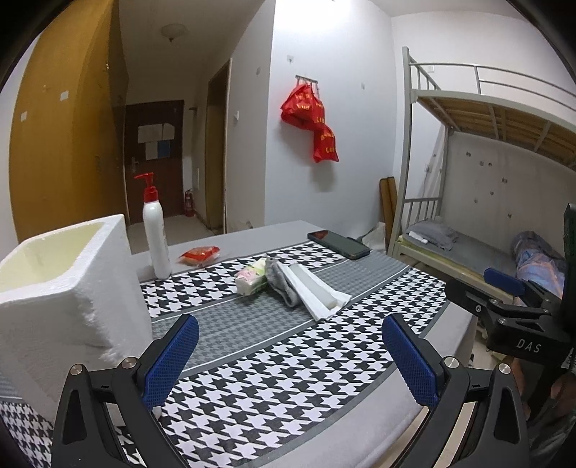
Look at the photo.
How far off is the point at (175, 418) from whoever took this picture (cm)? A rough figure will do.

About 15 cm

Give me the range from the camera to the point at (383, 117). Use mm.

About 1844 mm

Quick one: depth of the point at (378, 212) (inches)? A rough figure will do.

About 90 in

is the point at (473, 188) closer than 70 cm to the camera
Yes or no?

No

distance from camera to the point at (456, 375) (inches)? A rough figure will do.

About 2 in

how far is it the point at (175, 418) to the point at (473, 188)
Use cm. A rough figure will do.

About 242 cm

